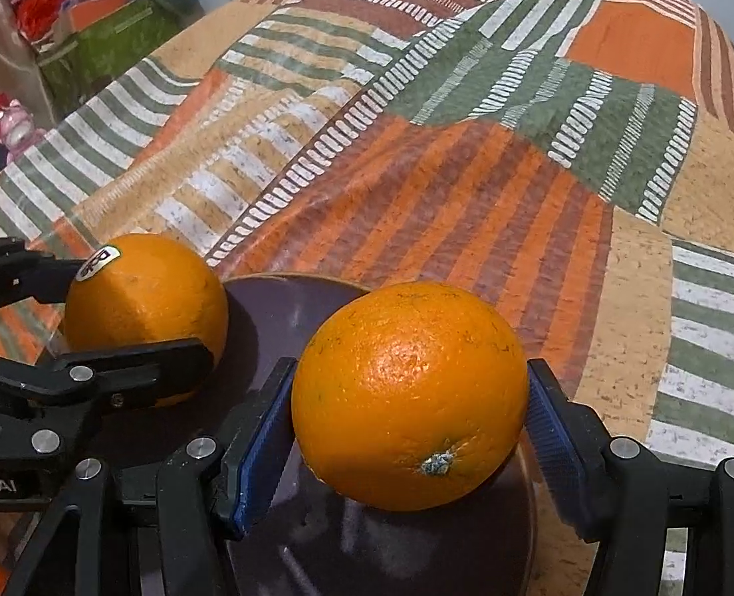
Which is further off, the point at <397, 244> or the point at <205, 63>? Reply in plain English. The more distant is the point at <205, 63>.
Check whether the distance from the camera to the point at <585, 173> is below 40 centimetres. Yes.
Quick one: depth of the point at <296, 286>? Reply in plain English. The point at <296, 286> sits about 16.6 centimetres away.
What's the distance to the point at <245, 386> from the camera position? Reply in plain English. The camera is 15.3 centimetres from the point at <245, 386>.
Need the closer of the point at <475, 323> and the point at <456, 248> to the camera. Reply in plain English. The point at <475, 323> is closer to the camera.
